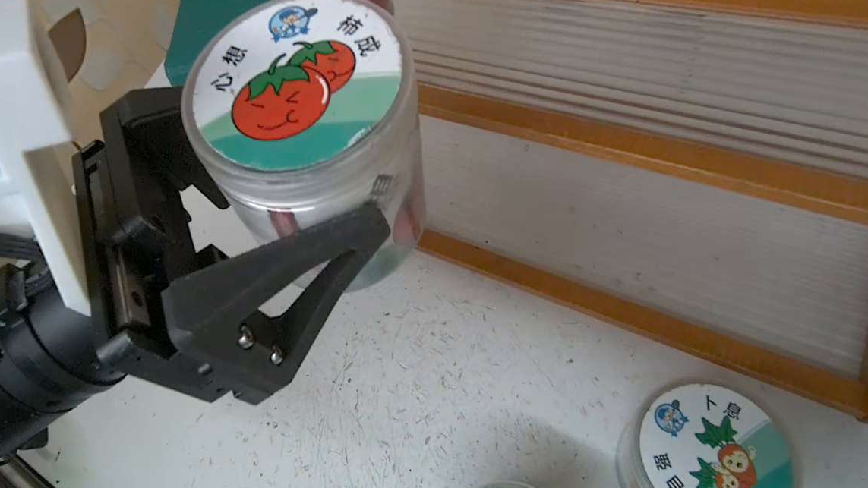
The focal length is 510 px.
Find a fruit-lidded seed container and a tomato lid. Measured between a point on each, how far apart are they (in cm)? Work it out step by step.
Fruit-lidded seed container: at (303, 130), depth ≈ 17.0 cm
Tomato lid: at (298, 73), depth ≈ 18.3 cm
Difference across the image ≈ 2.2 cm
Depth difference = 18.3 - 17.0 = 1.3 cm
Total distance = √(difference across the image² + depth difference²) = √(2.2² + 1.3²) = 2.6 cm
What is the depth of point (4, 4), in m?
0.137
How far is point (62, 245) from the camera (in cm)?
16.1
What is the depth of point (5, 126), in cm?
13.6
